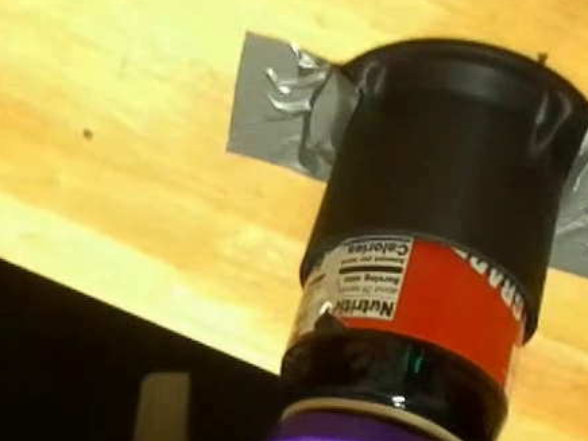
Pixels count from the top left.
**what is distance between the jar at (460, 309) and the black holder at (441, 170)
(in mm) Leave out the unit.**
47

**Point (182, 62) or the black holder at (441, 170), farther from camera?**
point (182, 62)

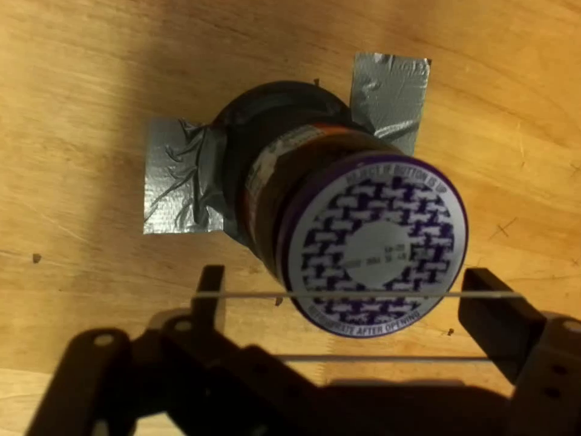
**what is distance between point (38, 290) and point (75, 191)
(in mm) Leave out the unit.**
66

